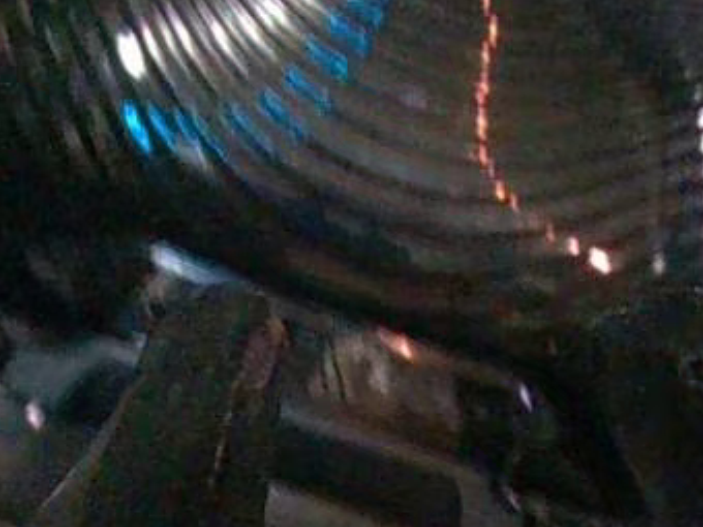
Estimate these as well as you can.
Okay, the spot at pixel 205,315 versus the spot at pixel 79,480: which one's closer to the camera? the spot at pixel 79,480
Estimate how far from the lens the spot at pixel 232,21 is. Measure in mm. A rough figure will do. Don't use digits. four hundred thirty-six millimetres
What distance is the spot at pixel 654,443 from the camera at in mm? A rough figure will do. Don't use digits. eighty-two millimetres
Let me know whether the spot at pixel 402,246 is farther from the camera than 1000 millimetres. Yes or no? no
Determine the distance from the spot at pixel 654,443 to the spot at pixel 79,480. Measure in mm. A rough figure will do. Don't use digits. fifty-four millimetres
